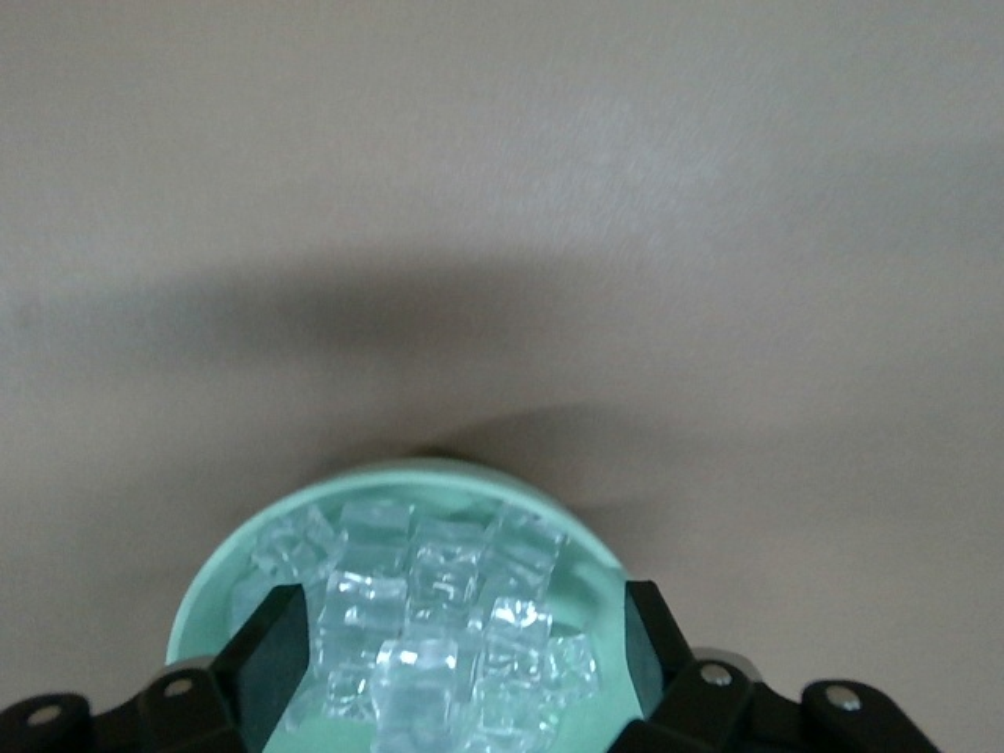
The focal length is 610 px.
The ice at pixel (570, 662) — how wide is it in reality in inches?
0.7 inches

